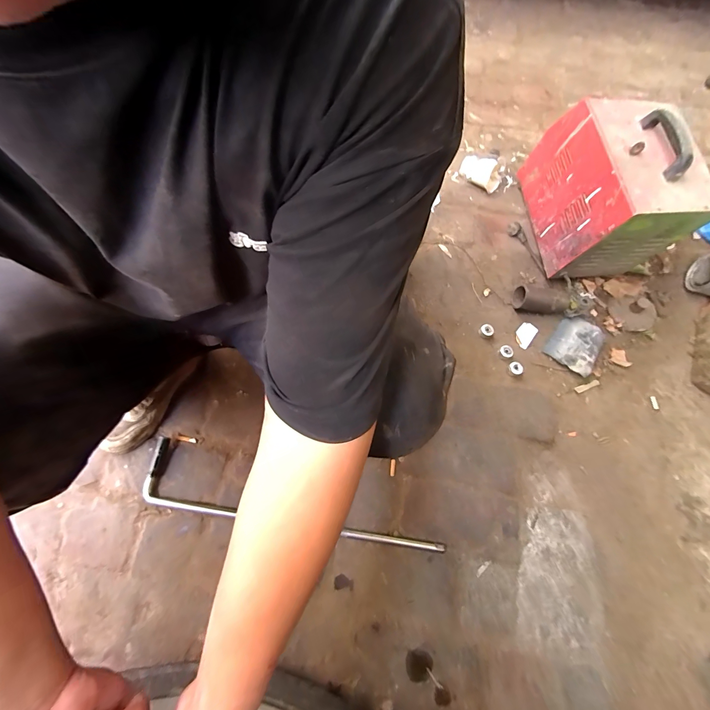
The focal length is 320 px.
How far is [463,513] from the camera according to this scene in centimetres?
63.9

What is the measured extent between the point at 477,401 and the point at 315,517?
0.569 meters

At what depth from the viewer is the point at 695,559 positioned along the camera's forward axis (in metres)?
0.627

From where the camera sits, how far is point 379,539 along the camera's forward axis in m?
0.614

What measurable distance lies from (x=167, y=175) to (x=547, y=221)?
2.979 ft

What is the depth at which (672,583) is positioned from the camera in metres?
0.628

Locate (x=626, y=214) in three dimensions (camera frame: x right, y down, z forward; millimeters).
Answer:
(520, -270, 620)

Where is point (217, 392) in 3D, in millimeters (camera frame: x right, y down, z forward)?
(-303, 84, 712)

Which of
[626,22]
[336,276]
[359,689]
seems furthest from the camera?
[626,22]

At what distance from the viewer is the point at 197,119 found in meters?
0.152

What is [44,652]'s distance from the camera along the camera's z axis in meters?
0.240

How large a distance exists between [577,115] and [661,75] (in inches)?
36.89

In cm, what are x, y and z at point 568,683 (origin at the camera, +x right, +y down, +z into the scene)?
(36.1, 55.6, 54.7)

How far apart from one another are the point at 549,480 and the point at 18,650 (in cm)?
79.7

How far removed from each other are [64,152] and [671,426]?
1.032 meters

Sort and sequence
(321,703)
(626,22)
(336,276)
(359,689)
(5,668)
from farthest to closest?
(626,22), (359,689), (321,703), (5,668), (336,276)

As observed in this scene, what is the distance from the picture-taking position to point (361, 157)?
0.156m

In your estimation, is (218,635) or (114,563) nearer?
(218,635)

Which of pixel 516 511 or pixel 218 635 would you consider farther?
pixel 516 511

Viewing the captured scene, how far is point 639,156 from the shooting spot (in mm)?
643

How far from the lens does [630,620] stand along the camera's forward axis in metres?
0.613

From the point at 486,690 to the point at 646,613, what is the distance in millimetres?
351
